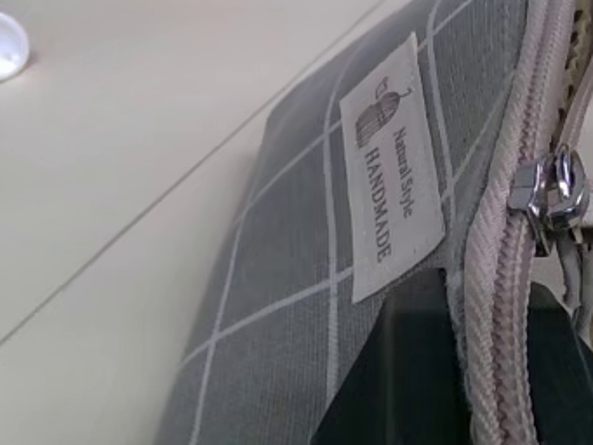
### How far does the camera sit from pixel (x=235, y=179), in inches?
Approximately 10.3 inches.

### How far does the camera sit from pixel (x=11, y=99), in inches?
Approximately 15.0 inches.

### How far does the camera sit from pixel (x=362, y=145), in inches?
Approximately 5.9 inches.

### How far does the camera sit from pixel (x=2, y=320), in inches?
Approximately 9.2 inches.

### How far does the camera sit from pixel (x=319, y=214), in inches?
Approximately 6.0 inches.

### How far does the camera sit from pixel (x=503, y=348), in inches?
Approximately 2.6 inches.

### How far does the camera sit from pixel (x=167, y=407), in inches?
Approximately 7.1 inches.

